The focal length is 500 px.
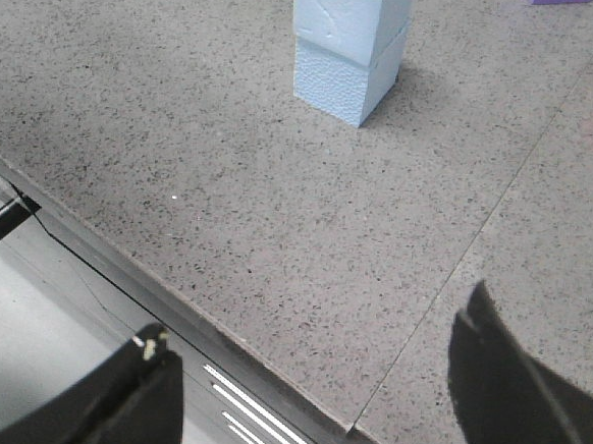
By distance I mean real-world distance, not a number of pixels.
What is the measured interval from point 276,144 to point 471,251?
0.155 m

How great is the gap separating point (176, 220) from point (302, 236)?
3.27 inches

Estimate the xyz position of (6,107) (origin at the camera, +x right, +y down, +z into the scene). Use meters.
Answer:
(-0.213, -0.084, 0.374)

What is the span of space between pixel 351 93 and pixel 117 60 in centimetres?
19.2

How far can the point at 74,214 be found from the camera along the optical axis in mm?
330

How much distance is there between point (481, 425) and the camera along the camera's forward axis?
9.7 cm

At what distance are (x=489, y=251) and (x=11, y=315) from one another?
3.812 feet

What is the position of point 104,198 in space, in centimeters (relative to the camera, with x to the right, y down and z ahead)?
(-12.8, -1.6, 33.7)

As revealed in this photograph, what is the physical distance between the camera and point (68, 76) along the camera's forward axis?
393mm

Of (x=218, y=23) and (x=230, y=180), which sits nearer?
(x=230, y=180)

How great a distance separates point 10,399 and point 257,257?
1.009m

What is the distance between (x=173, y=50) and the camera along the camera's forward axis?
41.5 cm

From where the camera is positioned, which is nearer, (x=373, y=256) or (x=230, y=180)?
(x=373, y=256)

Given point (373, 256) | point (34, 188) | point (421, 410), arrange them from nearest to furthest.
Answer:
point (421, 410)
point (373, 256)
point (34, 188)

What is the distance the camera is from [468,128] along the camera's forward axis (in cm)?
38.6

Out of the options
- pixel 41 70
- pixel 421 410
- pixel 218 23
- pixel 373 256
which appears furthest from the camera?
pixel 218 23

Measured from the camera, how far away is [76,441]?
71mm

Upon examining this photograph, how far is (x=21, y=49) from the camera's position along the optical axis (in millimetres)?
407

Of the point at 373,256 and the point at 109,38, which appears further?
the point at 109,38

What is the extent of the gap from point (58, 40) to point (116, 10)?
0.186 ft

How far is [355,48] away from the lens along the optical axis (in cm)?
32.4

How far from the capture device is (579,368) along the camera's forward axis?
29.1 cm

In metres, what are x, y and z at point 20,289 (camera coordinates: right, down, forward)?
(-0.650, 0.160, 1.203)
